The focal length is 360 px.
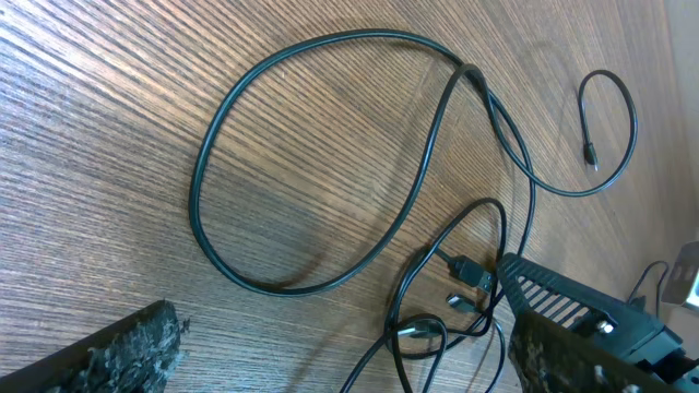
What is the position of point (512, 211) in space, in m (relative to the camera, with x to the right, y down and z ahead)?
(0.122, 0.010, 0.265)

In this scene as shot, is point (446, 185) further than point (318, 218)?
Yes

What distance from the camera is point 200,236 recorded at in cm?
12.6

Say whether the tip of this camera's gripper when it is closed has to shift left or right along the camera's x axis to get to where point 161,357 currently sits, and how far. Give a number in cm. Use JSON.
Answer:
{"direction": "left", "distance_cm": 4.6}

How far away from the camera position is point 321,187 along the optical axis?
0.515 ft

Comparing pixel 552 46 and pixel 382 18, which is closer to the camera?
pixel 382 18

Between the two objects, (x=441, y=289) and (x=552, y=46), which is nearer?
(x=441, y=289)

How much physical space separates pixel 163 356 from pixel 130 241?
4.4 centimetres

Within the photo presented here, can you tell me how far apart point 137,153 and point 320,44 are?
0.262 ft

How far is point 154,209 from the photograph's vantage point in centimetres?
11.8

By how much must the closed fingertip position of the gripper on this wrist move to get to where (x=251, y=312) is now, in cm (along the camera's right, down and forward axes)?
(-4.0, 1.4, 5.1)

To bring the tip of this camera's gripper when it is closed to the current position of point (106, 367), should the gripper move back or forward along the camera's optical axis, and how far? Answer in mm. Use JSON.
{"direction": "back", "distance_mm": 27}

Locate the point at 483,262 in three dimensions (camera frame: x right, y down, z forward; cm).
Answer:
(9.5, 4.6, 25.2)

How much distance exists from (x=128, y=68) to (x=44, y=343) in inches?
3.41

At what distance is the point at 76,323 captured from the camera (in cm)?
11.0

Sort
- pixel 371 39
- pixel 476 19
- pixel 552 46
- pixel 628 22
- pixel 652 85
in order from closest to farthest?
pixel 371 39
pixel 476 19
pixel 552 46
pixel 628 22
pixel 652 85

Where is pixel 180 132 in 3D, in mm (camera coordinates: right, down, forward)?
(-57, -22, 119)

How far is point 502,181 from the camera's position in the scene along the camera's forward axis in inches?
9.80

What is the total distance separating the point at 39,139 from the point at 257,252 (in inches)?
3.04

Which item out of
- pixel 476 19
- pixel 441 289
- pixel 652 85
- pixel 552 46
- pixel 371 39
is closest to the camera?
pixel 371 39

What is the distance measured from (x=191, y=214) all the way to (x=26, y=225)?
0.142 ft

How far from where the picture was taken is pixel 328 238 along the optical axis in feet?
0.538

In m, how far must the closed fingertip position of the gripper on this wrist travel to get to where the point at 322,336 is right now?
0.085

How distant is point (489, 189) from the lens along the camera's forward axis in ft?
0.789

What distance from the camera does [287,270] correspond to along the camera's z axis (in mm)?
153

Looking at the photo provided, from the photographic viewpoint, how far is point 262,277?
14.7 centimetres

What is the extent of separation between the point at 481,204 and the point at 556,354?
0.169 meters
